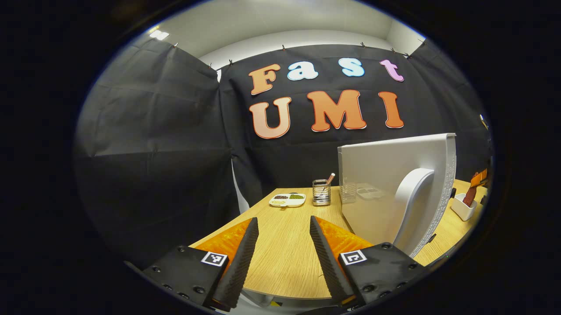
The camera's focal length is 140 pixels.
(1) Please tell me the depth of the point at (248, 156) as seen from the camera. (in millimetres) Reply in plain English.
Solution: Estimated at 1114 mm.
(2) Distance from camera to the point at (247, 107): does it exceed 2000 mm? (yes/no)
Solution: No.
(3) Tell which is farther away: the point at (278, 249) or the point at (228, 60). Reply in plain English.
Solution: The point at (228, 60) is more distant.
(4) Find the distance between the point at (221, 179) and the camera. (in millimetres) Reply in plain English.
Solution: It's 919 mm away.
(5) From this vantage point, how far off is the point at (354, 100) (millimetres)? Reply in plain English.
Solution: Depth: 761 mm.
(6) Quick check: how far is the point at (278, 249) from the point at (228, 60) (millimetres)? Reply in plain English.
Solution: My estimate is 1752 mm.
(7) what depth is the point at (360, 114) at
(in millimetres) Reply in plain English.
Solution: 764 mm or so.
